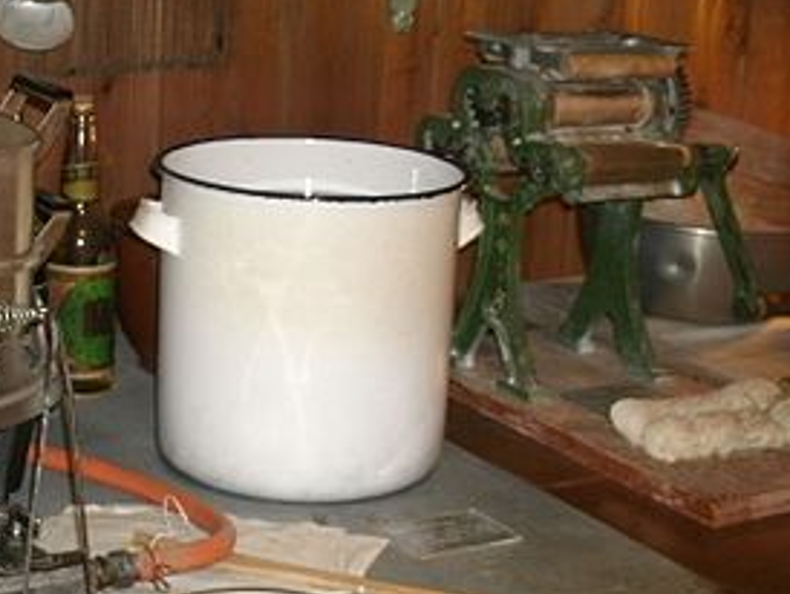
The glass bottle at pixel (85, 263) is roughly 7 centimetres across.
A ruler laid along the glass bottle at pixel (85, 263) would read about 28 centimetres.
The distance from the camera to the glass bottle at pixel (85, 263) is 271 centimetres.
